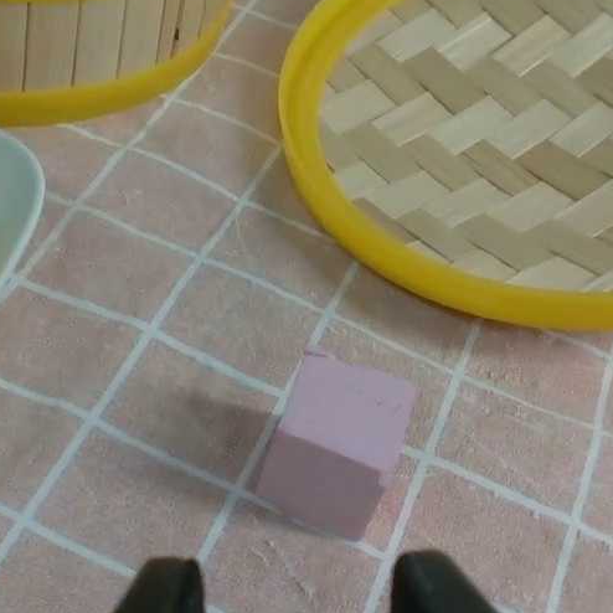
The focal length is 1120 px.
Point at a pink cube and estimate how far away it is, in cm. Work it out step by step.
Pixel: (333, 453)
Edge pixels: (306, 524), (366, 367)
Apparent span = √((366 − 306)² + (524 − 367)²) = 168 px
Actual span ≈ 4.9 cm
Distance = focal length × actual span / apparent span = 1120 × 4.9 / 168 = 32.7 cm
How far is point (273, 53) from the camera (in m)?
0.482
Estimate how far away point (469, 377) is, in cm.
37.9
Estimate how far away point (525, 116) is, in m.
0.448
